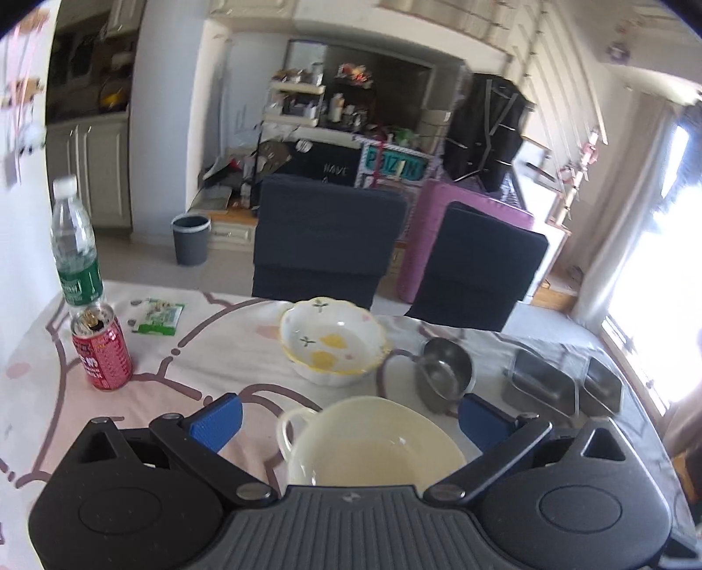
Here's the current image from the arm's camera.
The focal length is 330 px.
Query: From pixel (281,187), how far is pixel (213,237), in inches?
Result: 54.3 in
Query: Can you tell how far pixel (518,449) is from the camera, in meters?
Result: 0.073 m
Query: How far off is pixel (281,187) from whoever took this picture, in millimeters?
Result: 739 mm
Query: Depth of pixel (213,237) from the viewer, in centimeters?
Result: 191.0 cm
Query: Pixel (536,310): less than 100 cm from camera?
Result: no
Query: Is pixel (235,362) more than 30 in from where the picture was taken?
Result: no
